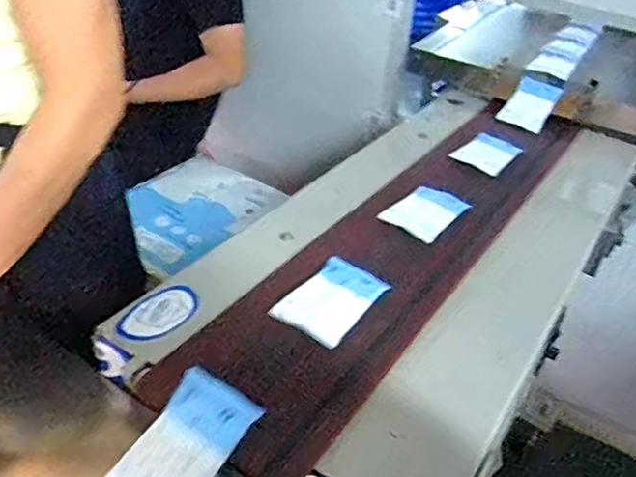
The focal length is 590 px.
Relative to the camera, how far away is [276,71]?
1.47 metres

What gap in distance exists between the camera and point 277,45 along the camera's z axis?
142.7cm

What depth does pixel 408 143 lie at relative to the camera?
45.85 inches

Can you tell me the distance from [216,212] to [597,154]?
81.2 cm

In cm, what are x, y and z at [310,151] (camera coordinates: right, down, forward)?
(-1.9, -23.5, 160.4)

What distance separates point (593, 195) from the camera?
4.183 ft

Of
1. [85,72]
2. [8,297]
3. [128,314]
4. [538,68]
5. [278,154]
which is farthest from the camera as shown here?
[278,154]

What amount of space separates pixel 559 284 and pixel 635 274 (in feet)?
0.56

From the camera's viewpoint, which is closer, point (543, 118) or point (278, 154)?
point (543, 118)

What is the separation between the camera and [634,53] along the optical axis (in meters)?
1.18

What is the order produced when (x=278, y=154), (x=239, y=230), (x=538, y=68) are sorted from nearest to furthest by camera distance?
(x=239, y=230) < (x=538, y=68) < (x=278, y=154)

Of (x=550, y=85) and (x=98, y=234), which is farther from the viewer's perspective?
(x=550, y=85)

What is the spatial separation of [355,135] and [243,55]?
0.34 metres

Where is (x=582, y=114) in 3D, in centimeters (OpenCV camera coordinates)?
(55.7, -26.1, 123.5)

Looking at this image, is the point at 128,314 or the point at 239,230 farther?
the point at 239,230

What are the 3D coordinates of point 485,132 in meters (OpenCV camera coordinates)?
(0.333, -0.210, 1.171)

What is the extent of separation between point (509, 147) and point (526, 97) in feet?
0.69

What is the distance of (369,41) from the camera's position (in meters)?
1.34

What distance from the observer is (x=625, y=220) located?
4.171 ft

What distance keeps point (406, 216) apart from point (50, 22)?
1.808 ft

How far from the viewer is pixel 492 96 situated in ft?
4.39

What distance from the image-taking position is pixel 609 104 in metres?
1.22

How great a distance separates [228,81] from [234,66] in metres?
0.05
